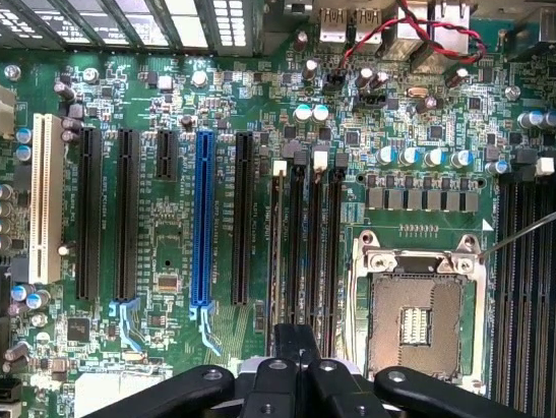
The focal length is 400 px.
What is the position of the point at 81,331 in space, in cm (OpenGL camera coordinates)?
(-10.6, -6.6, -20.9)

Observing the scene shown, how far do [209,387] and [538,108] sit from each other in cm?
22.9

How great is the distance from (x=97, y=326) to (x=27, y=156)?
0.097m

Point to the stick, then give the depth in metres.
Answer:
(274,249), 0.213 metres

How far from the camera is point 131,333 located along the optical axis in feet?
0.692

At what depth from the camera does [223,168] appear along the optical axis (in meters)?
0.216

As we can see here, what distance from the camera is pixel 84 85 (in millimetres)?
213

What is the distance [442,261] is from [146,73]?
18.9cm

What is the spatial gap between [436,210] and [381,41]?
0.300 feet

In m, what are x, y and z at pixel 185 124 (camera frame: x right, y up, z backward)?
(-0.049, 0.045, -0.213)

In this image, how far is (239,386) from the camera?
0.107 metres

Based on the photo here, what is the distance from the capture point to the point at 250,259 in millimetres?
215

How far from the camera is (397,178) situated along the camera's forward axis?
22.0 centimetres

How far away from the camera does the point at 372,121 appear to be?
22.0 centimetres

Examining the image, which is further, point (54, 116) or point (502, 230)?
point (502, 230)

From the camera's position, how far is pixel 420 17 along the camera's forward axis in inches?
7.63

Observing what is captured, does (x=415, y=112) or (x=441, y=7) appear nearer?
(x=441, y=7)
